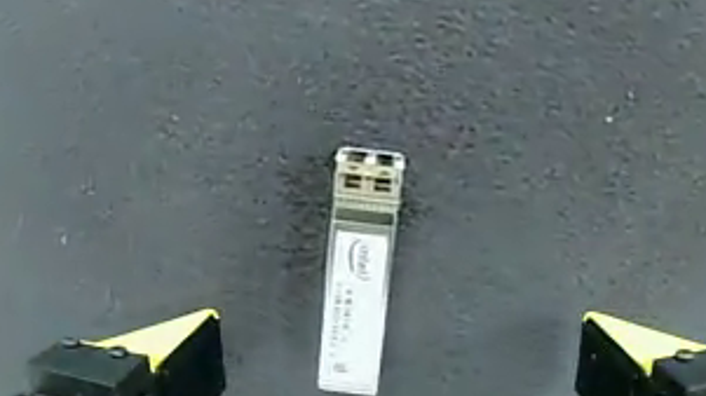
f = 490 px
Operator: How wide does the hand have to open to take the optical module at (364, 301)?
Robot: 13 mm
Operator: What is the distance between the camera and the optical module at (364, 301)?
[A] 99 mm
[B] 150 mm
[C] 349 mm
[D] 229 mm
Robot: A
